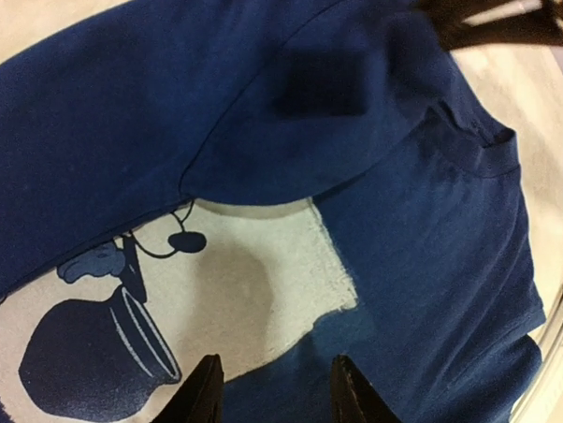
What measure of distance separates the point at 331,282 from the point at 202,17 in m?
0.15

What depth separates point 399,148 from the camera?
0.17 meters

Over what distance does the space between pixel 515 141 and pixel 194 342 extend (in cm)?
25.1

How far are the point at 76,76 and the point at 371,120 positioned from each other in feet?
0.50

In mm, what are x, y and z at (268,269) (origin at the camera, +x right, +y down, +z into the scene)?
(-6, 26, 139)

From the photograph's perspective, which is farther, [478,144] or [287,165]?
[478,144]

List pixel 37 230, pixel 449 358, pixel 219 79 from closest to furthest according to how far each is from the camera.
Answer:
pixel 37 230 → pixel 219 79 → pixel 449 358

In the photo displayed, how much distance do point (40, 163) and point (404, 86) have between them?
7.75 inches

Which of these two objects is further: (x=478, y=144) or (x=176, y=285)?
(x=478, y=144)

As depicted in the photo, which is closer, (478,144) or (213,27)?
(213,27)

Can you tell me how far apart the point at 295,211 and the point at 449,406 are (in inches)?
6.39

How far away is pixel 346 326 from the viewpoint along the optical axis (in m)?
0.15

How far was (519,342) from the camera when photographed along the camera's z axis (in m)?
0.18

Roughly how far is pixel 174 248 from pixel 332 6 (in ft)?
0.52

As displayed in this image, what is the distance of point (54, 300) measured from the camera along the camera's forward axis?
0.357 feet

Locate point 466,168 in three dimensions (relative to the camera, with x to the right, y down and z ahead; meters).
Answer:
(0.122, -0.028, 0.185)

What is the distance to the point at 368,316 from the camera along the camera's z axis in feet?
0.50

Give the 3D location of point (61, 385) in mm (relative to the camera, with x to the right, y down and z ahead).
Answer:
(-98, 78, 104)

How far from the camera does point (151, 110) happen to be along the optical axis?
0.13 metres

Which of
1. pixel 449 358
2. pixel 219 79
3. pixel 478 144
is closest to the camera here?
pixel 219 79

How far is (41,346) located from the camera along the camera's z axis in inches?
4.08

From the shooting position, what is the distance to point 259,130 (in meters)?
0.14

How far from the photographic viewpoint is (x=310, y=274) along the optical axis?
145 millimetres
